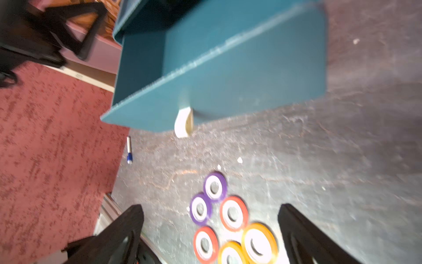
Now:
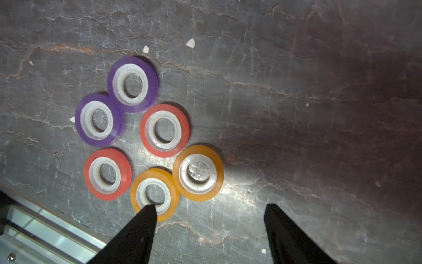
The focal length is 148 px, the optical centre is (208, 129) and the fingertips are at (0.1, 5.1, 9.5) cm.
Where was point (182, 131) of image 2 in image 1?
[243, 214]
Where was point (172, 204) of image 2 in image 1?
out of view
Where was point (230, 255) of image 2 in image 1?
out of view
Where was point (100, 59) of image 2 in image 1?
[199, 175]
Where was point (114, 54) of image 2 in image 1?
[205, 172]
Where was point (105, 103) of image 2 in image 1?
[202, 198]
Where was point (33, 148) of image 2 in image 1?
[171, 227]
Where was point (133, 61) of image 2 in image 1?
[213, 174]
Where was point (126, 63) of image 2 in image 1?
[210, 175]
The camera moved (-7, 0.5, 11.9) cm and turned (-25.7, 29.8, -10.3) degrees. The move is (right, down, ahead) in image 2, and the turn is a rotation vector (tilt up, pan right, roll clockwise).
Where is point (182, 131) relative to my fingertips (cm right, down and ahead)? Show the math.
Same point in image 1: (243, 214)
Lens distortion: small
Without the rotation = (243, 214) rotated by (25.7, -29.8, 10.3) degrees = (155, 138)
Shift in x = 155 − 182 = -27 px
Pixels from centre = 155 − 208 = -53 px
Depth = (focal length × move right − pixels from centre × move ahead) ÷ shift = (148 × (-7) − (-53) × 11.9) ÷ (-27) = (-1036 − (-630.7)) ÷ (-27) = -405.3 ÷ (-27) = 15.0 cm
Right of the camera = (x − centre x) × depth ÷ focal length = (182 − 208) × 15.0 ÷ 148 = -2.6 cm
Down from the camera = (y − centre y) × depth ÷ focal length = (131 − 129) × 15.0 ÷ 148 = 0.2 cm
From the fingertips = (right, down, depth) − fingertips = (-2.6, 0.2, 15.0) − (0.1, 5.1, 9.5) = (-2.7, -4.9, 5.5) cm
Between the fingers? no
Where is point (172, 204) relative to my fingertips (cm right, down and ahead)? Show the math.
Same point in image 1: out of view, so can't triangulate
Depth ≈ 16.0 cm
Right of the camera ≈ -3.8 cm
Down from the camera ≈ 7.6 cm
From the fingertips = (right, down, depth) − fingertips = (-3.8, 7.6, 16.0) − (0.1, 5.1, 9.5) = (-3.9, 2.5, 6.5) cm
Between the fingers? no
